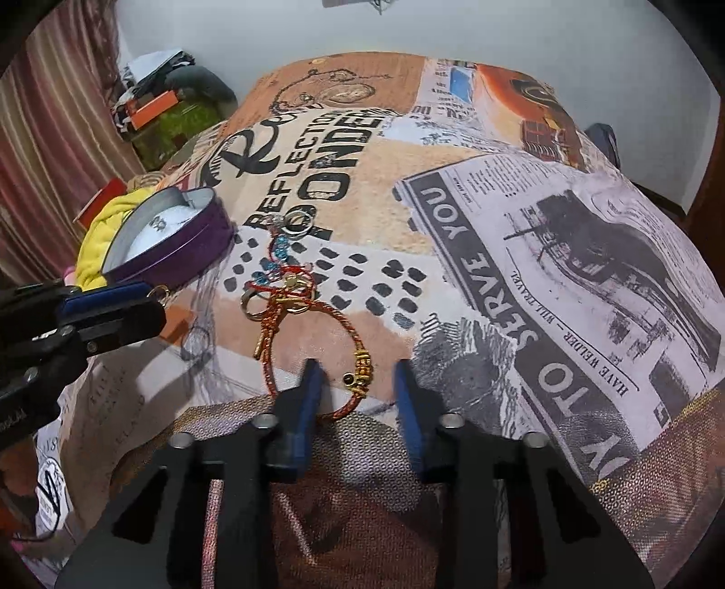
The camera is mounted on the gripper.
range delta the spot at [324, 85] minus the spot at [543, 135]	180 millimetres
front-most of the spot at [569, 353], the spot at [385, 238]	The spot at [569, 353]
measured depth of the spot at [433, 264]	155 millimetres
